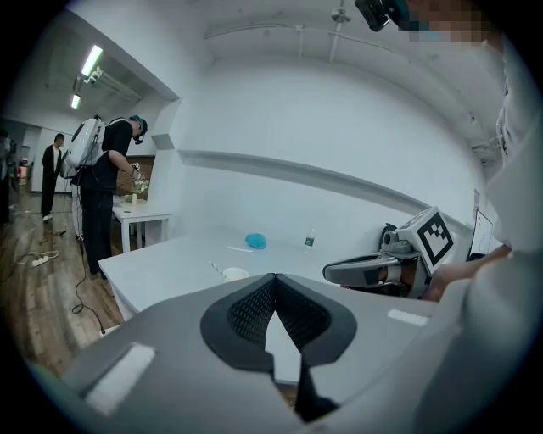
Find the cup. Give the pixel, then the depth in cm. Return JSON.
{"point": [234, 273], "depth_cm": 40}
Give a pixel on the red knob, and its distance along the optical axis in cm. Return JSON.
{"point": null, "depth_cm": null}
